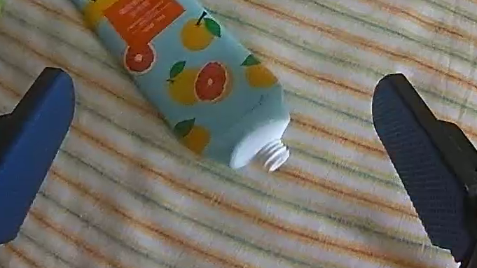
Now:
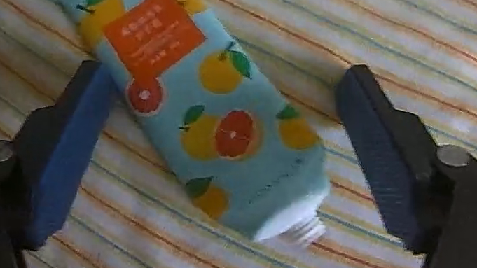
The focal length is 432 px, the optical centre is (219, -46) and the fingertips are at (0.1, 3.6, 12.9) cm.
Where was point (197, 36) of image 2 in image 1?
[178, 10]
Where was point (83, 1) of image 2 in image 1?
out of view
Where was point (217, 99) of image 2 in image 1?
[195, 55]
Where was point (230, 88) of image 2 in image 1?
[205, 46]
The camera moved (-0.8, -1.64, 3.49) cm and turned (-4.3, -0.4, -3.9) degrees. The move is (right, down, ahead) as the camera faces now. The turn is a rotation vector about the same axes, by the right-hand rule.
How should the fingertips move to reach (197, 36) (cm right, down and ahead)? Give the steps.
Match in image 1: (178, 10)
Lens distortion: small
With the camera's turn undone = (178, 10) rotated by (4.3, 0.4, 3.9) degrees = (179, -25)
Disparity in y = -25 - 36 = -61 px
Pixels from centre = -25 - (-46) = 21 px
Depth = (focal length · move down - pixels from centre · move ahead) / disparity = (432 · (-1.64) - 21 · 3.49) / (-61) = (-708.48 - 73.29) / (-61) = -781.77 / (-61) = 12.8 cm
Right of the camera = (x - centre x) · depth / focal length = (197 - 219) · 12.8 / 432 = -0.7 cm
Down from the camera = (y - centre y) · depth / focal length = (36 - (-46)) · 12.8 / 432 = 2.4 cm
Offset = (right, down, depth) - fingertips = (-0.7, 2.4, 12.8) - (0.1, 3.6, 12.9) = (-0.8, -1.2, -0.1) cm
Between the fingers? maybe
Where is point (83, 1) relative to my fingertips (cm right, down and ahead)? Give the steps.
Match in image 1: out of view, so can't triangulate
Estimated depth ≈ 13.1 cm
Right of the camera ≈ -4.3 cm
Down from the camera ≈ 1.5 cm
Offset = (right, down, depth) - fingertips = (-4.3, 1.5, 13.1) - (0.1, 3.6, 12.9) = (-4.4, -2.1, 0.2) cm
Between the fingers? no
